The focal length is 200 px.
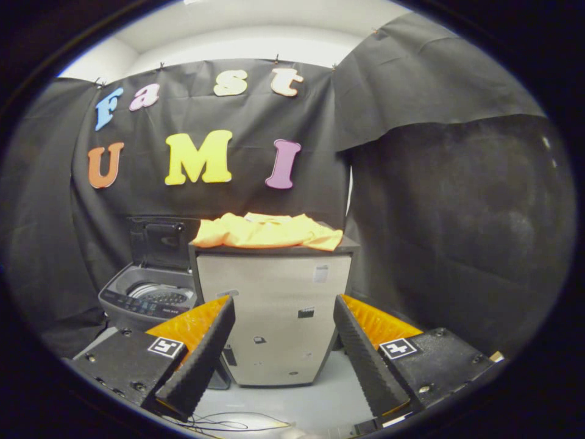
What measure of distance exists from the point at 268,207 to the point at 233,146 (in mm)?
408

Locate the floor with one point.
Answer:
(283, 405)

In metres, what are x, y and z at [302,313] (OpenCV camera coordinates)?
(0.026, 0.268, 0.434)

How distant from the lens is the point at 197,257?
0.362m

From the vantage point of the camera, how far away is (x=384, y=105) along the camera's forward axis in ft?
1.796

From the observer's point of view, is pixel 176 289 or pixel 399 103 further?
pixel 176 289

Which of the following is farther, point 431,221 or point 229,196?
point 229,196

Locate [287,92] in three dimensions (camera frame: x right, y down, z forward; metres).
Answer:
(-0.025, -0.825, 0.883)

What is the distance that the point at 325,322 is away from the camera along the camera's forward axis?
0.455 m

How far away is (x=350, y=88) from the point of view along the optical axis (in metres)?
0.751

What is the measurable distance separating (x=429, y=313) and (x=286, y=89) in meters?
1.383

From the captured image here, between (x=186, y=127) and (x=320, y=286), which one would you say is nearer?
(x=320, y=286)

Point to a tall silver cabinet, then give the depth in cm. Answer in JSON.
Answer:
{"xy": [274, 317], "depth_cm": 42.2}

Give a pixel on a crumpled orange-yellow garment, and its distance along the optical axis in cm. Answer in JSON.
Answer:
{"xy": [268, 231], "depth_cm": 47.3}

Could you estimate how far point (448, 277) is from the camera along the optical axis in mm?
435

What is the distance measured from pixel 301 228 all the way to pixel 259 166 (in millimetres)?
595

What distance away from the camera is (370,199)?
33.53 inches

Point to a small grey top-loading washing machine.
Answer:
(146, 299)

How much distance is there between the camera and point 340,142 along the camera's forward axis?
90.3cm

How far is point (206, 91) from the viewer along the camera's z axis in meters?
0.784

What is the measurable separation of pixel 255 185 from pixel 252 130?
0.336 meters
